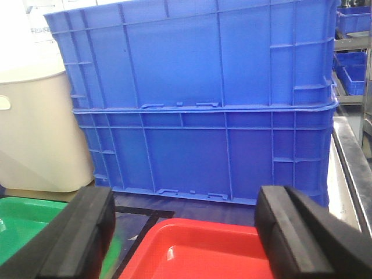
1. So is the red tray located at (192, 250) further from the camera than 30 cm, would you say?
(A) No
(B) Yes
B
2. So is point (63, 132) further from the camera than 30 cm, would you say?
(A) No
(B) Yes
B
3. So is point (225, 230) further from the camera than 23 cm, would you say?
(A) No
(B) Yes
B
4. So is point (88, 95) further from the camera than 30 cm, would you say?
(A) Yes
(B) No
A
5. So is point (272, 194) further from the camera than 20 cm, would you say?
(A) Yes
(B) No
B
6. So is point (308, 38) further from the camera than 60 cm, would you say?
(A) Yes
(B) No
B
